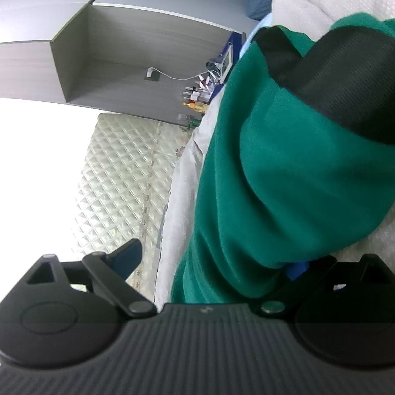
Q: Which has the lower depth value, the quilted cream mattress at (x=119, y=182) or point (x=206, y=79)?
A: The quilted cream mattress at (x=119, y=182)
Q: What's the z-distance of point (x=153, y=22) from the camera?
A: ~939 millimetres
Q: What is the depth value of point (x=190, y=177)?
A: ~688 millimetres
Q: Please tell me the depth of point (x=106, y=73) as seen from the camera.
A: ~1201 millimetres
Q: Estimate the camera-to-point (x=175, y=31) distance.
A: ~997 millimetres
